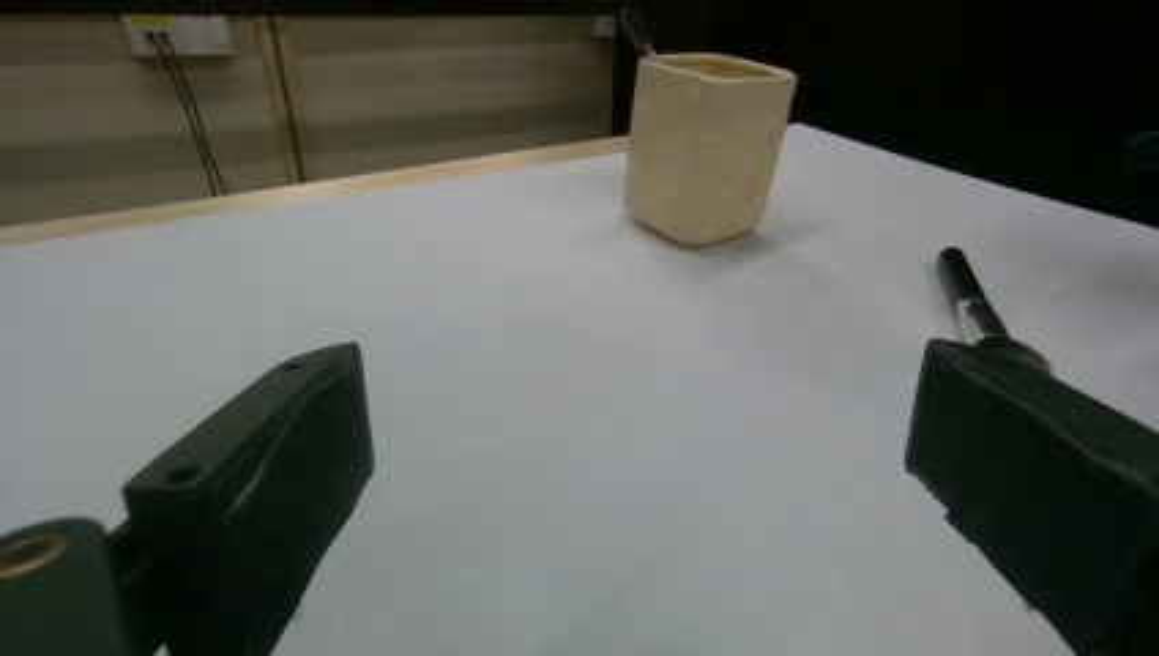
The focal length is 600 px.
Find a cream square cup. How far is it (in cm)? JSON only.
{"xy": [714, 99], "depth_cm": 34.2}
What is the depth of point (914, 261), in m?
0.41
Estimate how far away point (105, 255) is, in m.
0.34
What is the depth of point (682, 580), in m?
0.19
